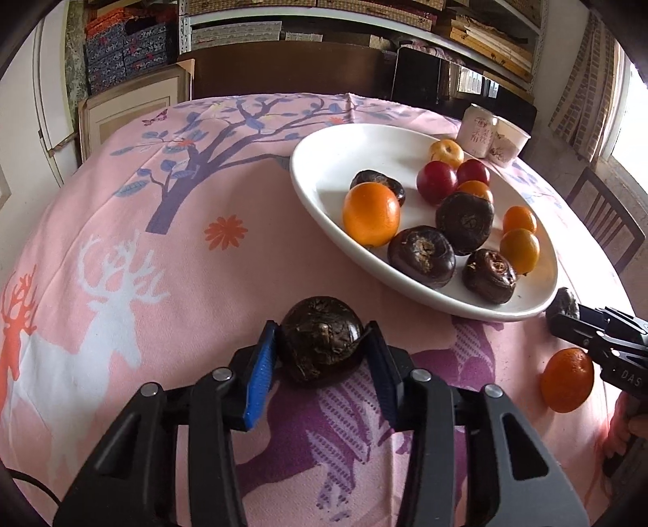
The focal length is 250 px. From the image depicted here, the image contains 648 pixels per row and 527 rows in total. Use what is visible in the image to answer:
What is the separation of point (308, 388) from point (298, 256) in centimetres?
8.4

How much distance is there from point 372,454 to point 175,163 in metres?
0.309

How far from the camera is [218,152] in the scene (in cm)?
24.7

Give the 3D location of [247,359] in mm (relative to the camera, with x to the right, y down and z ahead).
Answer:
(-28, 36, 88)

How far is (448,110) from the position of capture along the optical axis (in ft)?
6.019

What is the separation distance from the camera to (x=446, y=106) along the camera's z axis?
1.886 meters

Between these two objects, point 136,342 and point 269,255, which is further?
point 269,255

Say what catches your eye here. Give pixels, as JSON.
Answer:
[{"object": "bright window", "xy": [632, 121]}]

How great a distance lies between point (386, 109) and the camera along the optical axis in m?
0.425

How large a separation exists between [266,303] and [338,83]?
1109 millimetres

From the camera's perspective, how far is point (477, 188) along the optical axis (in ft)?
0.588

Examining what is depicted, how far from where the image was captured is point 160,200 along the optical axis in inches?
7.38

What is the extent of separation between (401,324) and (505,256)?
0.359ft

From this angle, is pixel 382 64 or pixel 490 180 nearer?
pixel 490 180

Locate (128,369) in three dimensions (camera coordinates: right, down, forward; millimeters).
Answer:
(-106, 57, 99)

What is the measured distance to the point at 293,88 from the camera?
2.853 ft

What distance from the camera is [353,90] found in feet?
2.957
